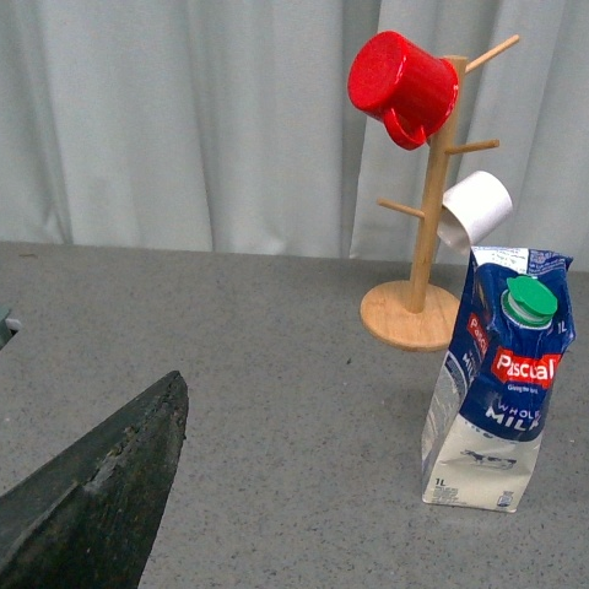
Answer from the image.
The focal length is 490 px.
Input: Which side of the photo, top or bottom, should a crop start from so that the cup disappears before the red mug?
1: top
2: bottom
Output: 2
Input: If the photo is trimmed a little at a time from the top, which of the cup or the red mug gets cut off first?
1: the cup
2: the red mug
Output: 2
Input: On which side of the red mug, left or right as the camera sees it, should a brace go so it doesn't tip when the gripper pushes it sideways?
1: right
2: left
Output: 1
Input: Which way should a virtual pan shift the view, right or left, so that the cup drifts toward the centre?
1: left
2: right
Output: 2
